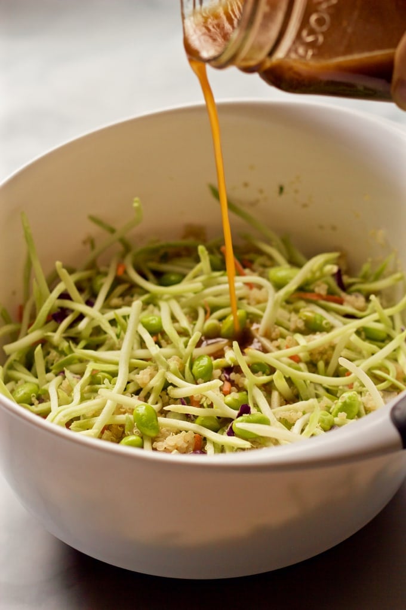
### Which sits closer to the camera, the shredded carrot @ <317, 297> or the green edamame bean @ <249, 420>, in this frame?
The green edamame bean

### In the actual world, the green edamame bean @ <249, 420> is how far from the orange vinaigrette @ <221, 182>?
13.5 cm

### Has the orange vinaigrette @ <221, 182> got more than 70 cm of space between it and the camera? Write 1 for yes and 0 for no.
0

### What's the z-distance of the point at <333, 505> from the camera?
41.9 cm

